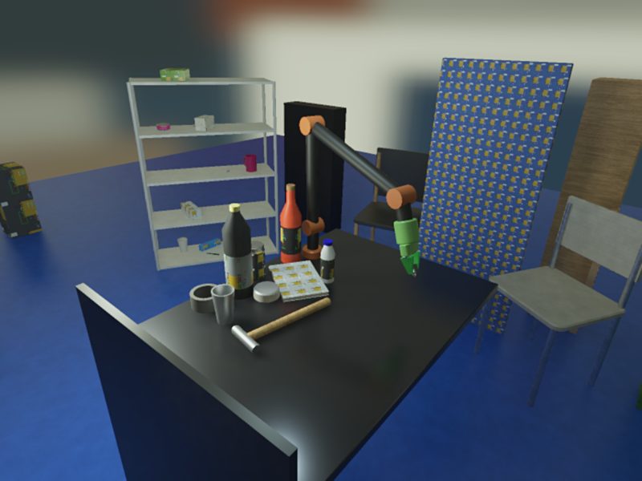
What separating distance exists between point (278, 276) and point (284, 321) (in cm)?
27.3

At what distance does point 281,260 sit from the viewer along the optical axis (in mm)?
1623

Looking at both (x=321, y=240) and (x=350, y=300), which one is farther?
(x=321, y=240)

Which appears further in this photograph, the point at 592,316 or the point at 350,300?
the point at 592,316

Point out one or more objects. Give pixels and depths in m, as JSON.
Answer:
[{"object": "cup", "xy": [224, 303], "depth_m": 1.204}, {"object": "bottle", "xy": [327, 262], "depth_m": 1.439}]

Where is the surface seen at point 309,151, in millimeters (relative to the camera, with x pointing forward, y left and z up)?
(1475, 41, 311)

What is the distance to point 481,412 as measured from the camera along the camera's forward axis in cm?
189.9

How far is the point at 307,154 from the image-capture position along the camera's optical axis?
148.3 centimetres

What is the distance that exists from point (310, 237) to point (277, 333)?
0.487m

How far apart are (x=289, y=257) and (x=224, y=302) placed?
425 millimetres

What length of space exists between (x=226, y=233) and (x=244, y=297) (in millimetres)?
229

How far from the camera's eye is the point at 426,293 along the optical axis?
4.701 ft

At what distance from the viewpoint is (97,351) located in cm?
113.1

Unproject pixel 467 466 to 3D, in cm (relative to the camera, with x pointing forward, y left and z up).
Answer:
(165.2, -57.5, -89.0)

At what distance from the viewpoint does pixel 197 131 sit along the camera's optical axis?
9.025 feet

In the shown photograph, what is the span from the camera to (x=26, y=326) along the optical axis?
2380mm

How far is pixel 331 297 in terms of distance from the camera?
1.396 m
